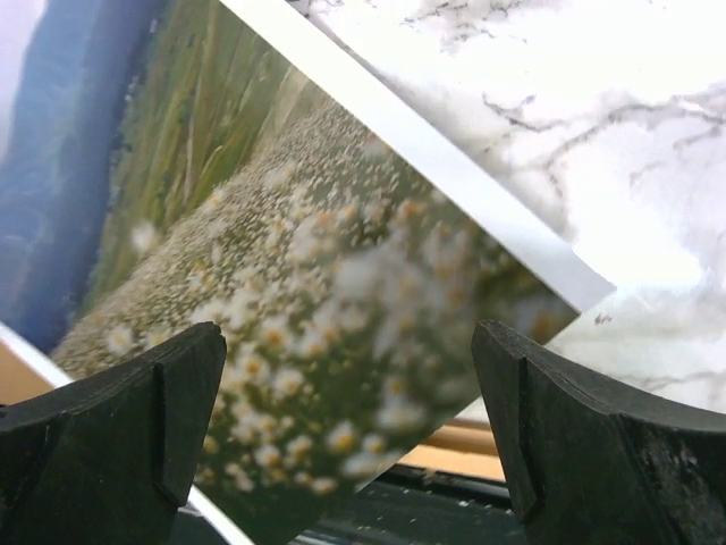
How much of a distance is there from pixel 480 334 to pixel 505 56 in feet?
0.374

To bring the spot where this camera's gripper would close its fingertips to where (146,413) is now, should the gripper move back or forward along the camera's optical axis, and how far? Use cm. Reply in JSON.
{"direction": "back", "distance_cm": 5.2}

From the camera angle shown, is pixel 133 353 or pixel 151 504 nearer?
pixel 151 504

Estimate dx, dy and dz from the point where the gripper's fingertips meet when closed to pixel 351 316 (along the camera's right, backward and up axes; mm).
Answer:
(-1, -59, 0)

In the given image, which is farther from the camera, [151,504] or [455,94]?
[455,94]

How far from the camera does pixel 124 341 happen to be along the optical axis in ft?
0.901

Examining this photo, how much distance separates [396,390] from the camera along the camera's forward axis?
21.3cm

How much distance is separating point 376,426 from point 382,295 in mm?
72

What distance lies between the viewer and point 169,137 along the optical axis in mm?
209

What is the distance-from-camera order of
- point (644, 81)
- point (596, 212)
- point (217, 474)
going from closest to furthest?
point (644, 81)
point (596, 212)
point (217, 474)

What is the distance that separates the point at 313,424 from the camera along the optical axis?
0.239m

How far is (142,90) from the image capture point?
0.206 metres

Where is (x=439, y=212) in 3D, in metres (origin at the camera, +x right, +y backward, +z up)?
(0.029, -0.178, 0.025)

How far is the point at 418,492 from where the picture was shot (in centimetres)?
27.4

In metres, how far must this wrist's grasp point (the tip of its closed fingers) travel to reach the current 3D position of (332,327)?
0.066

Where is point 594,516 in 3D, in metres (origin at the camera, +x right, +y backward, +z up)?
(0.038, -0.074, -0.040)

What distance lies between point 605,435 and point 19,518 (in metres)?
0.089

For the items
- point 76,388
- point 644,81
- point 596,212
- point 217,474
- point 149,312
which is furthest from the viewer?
point 217,474

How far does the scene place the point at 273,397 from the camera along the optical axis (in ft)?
0.798

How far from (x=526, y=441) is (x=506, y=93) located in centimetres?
14.0

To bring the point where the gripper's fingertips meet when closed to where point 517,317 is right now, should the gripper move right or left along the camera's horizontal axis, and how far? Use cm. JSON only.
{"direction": "right", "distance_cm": 6.8}

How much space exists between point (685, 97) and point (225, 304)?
0.730 feet

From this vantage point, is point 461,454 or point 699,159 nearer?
point 699,159

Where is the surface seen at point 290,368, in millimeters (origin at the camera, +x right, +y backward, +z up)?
(-39, -232, -49)

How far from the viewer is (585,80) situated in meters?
0.175

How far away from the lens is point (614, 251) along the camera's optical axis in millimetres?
194

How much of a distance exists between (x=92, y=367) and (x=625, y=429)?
320 millimetres
